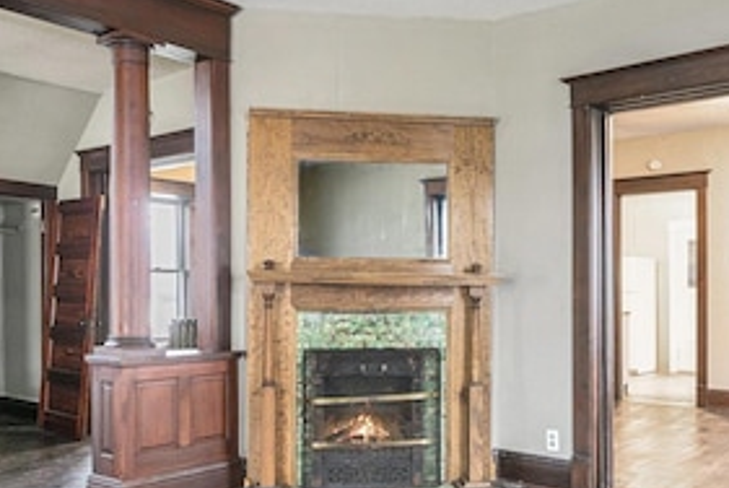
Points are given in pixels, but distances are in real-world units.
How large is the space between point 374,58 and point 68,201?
11.5ft

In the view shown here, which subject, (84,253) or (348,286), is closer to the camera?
(348,286)

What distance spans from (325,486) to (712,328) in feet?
16.6

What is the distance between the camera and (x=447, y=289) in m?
4.79

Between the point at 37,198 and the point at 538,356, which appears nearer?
the point at 538,356

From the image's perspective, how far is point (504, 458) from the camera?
4.88 meters

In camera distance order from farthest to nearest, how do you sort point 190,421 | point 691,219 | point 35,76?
1. point 691,219
2. point 35,76
3. point 190,421

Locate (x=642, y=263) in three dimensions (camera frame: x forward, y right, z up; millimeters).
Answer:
(11022, 3993, -292)

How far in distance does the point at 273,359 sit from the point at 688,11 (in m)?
3.07

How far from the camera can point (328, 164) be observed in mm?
4879

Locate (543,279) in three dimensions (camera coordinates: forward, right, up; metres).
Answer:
(4.80, 1.12, -0.22)

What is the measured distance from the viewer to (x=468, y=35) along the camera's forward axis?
509cm

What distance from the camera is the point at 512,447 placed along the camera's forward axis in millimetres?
4874

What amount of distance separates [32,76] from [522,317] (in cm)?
430

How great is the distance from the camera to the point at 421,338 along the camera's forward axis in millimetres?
4799

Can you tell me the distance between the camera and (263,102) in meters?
4.97

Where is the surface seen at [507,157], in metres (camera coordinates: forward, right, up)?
(4.99, 0.92, 0.54)

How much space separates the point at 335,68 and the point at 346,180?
0.71m

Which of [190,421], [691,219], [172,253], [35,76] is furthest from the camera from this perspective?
[691,219]

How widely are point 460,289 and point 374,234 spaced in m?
0.63

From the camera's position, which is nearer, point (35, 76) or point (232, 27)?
point (232, 27)

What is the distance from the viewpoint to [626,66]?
4516mm

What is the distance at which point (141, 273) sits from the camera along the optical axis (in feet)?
15.0
